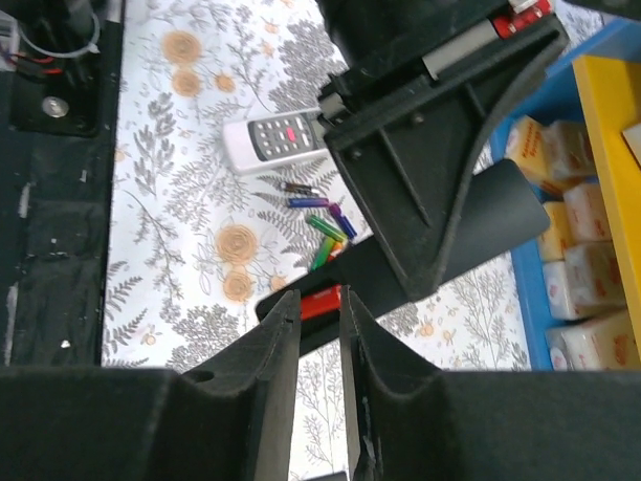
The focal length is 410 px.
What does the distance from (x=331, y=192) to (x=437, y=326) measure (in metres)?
0.19

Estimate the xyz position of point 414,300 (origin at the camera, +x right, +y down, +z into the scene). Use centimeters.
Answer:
(4.3, 2.7, 18.8)

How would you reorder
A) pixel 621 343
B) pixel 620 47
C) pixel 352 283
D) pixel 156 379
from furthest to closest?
pixel 621 343 > pixel 620 47 > pixel 352 283 > pixel 156 379

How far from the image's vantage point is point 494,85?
0.547 feet

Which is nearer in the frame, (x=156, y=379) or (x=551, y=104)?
(x=156, y=379)

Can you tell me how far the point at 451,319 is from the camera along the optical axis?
46.5 cm

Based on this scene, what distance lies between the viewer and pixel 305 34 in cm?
48.2

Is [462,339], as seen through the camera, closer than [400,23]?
No

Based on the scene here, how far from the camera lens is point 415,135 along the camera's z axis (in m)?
0.18

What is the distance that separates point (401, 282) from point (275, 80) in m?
0.34

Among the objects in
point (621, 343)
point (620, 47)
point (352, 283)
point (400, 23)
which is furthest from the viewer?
point (621, 343)

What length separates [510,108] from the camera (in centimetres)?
17.3

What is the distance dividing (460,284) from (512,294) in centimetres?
7.7

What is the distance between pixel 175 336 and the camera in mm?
371

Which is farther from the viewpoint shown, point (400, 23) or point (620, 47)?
point (620, 47)

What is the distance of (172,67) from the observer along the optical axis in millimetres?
422

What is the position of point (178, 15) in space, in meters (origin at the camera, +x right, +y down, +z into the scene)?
(-0.151, -0.239, 0.437)

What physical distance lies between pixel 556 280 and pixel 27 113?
1.902 feet

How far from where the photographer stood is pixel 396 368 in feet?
0.26

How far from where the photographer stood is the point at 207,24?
44.5cm

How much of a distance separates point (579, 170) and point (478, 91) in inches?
15.58

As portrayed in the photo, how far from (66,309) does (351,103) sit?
1.033ft

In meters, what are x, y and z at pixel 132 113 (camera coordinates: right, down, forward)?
(-0.183, -0.123, 0.400)
